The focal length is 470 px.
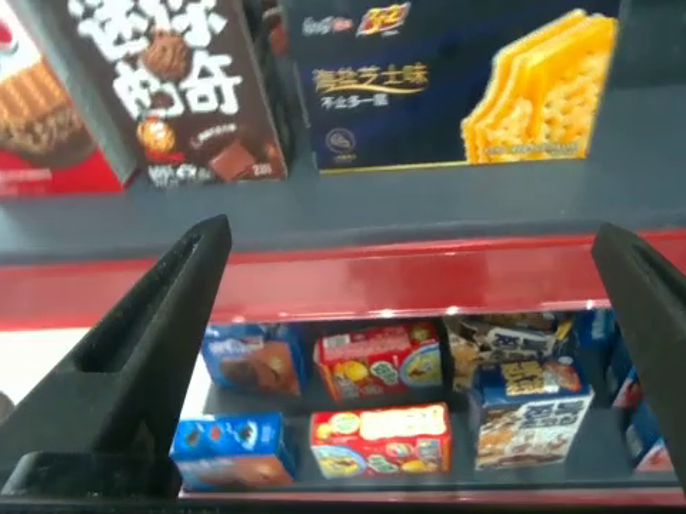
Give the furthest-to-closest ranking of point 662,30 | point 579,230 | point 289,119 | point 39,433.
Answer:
point 662,30
point 289,119
point 579,230
point 39,433

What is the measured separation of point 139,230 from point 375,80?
15.4 centimetres

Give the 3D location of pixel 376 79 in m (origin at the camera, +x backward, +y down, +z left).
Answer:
(-0.245, -0.092, -0.018)

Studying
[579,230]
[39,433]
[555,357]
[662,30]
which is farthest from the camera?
[555,357]

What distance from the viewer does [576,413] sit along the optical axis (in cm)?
44.2

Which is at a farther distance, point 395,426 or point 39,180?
point 395,426

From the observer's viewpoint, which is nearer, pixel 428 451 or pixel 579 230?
pixel 579 230

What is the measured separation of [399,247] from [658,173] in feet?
0.490

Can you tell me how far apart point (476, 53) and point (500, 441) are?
0.405m

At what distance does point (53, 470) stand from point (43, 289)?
9.62 inches

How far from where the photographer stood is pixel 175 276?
0.107 m

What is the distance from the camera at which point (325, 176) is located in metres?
0.283

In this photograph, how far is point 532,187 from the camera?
9.87 inches

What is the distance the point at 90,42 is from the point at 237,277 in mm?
135

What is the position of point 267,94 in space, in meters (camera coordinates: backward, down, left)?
(-0.254, -0.086, 0.039)

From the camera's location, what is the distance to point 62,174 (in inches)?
11.62

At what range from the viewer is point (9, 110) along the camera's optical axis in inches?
10.49

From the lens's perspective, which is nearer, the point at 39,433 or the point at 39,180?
the point at 39,433

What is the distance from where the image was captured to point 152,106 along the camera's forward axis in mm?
259

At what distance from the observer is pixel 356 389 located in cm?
61.3

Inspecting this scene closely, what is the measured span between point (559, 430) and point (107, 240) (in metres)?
0.447

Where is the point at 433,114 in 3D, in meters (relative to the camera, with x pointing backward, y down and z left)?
(-0.255, -0.077, -0.050)

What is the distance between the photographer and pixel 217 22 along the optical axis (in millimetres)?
224
